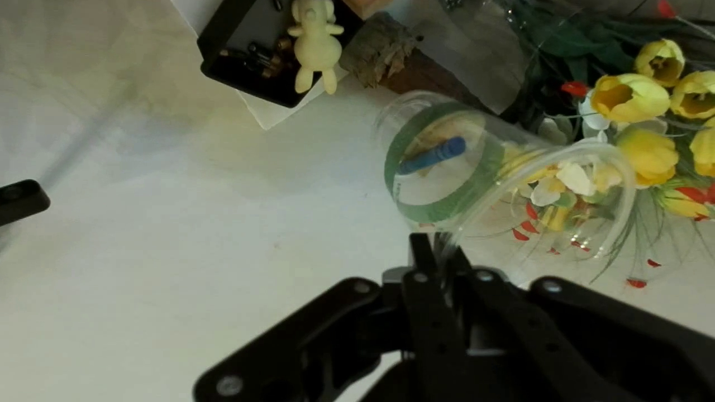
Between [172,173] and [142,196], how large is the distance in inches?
2.54

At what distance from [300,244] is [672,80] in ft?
1.651

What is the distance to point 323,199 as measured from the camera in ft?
2.187

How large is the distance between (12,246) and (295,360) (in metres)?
0.875

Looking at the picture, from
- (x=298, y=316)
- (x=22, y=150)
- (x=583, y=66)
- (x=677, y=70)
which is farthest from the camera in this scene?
(x=22, y=150)

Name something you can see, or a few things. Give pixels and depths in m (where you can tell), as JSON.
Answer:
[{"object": "black rectangular tray", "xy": [246, 85], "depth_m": 0.520}, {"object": "cup", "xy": [491, 167]}, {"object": "slim blue stick", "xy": [433, 157]}]

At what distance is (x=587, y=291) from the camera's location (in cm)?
11.8

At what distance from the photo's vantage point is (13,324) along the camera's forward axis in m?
0.688

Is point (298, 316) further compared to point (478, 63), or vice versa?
point (478, 63)

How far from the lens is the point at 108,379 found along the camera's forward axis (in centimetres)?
64.0

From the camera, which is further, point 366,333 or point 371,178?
point 371,178

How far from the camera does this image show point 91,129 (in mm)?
759

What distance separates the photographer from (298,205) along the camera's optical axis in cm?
67.2

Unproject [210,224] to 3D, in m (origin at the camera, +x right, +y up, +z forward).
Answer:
(-0.251, -0.035, 0.684)

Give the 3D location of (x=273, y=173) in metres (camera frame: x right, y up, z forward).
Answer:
(-0.147, 0.051, 0.693)

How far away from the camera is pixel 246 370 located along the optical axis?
88mm

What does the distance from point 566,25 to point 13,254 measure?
0.945 meters

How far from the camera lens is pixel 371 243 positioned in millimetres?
633
